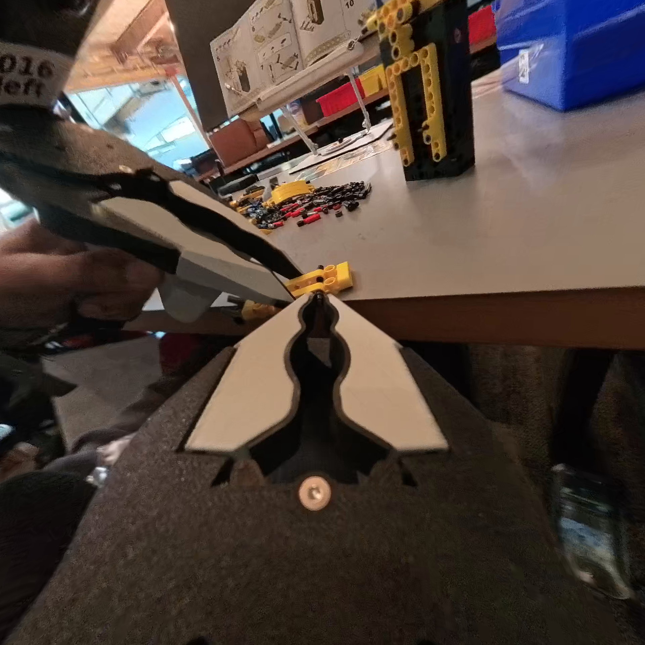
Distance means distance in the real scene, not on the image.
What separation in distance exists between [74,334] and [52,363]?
0.959 metres

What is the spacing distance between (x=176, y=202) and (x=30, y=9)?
0.079m

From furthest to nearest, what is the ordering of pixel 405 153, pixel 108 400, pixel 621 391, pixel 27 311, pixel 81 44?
pixel 108 400 → pixel 621 391 → pixel 405 153 → pixel 27 311 → pixel 81 44

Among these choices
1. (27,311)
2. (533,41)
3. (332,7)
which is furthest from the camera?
(332,7)

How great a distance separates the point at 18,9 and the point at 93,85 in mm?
7623

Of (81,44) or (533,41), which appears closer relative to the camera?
(81,44)

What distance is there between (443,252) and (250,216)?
1.120 feet

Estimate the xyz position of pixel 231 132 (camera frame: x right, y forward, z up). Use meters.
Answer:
(-0.753, 2.243, 1.577)

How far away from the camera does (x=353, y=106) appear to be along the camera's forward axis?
163.2 centimetres

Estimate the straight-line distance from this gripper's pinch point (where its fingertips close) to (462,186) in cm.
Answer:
15.0

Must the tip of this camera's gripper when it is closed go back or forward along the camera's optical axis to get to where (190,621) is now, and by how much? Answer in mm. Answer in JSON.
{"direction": "back", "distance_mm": 115}

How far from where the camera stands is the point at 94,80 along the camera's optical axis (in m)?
4.961

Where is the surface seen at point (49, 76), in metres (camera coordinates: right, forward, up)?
(-0.131, 0.130, 0.118)

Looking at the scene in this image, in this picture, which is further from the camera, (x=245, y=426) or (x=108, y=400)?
(x=108, y=400)

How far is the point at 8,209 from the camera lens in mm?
2725

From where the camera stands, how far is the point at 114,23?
4.619 metres

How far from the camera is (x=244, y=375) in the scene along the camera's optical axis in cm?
8.4

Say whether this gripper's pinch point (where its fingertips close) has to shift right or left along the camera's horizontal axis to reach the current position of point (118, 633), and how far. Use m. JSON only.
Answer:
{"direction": "left", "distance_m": 0.028}

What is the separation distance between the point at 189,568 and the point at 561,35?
374 millimetres

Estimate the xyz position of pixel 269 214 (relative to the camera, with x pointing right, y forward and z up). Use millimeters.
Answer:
(-72, 367, 146)

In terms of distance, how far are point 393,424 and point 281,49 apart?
0.663 m

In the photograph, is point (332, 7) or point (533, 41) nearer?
point (533, 41)

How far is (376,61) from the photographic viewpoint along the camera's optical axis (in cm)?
183.9

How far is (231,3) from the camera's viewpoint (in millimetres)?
493

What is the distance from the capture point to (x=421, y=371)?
0.282 feet

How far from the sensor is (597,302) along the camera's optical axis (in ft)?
0.330

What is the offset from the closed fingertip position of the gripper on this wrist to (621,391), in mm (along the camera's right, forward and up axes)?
(791, 563, -198)
